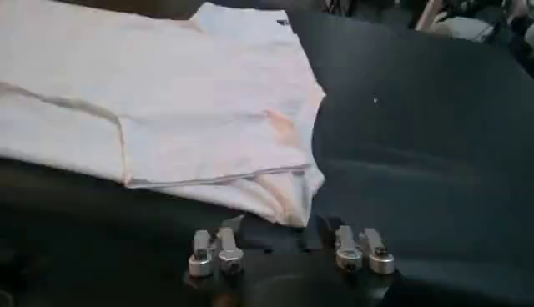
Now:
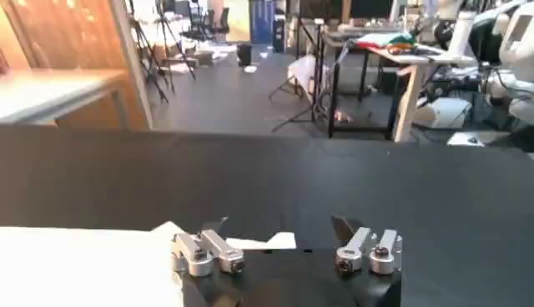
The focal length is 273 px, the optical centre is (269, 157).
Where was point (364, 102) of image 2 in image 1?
[384, 11]
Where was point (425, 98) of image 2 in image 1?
[446, 12]
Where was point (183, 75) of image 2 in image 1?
out of view
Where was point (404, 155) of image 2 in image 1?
[407, 36]
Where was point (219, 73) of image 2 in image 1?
out of view
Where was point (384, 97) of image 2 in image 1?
[404, 11]
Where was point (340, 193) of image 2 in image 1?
[349, 52]
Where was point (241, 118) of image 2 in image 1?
hidden
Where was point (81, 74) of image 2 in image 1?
out of view
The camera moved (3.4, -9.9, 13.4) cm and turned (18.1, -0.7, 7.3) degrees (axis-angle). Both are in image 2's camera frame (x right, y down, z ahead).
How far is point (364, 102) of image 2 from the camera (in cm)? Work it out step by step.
Same point in image 1: (384, 11)
Lens distortion: small
Corrected for the turn = (384, 11) rotated by (-18.1, 0.7, -7.3) degrees = (363, 96)
Disparity in y = 96 − 102 = -6 px, too small to triangulate
Estimated depth ≈ 335.5 cm
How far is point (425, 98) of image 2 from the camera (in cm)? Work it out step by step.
Same point in image 1: (446, 12)
Lens distortion: small
Corrected for the turn = (446, 12) rotated by (-18.1, 0.7, -7.3) degrees = (418, 90)
Disparity in y = 90 − 98 = -8 px, too small to triangulate
Estimated depth ≈ 180.9 cm
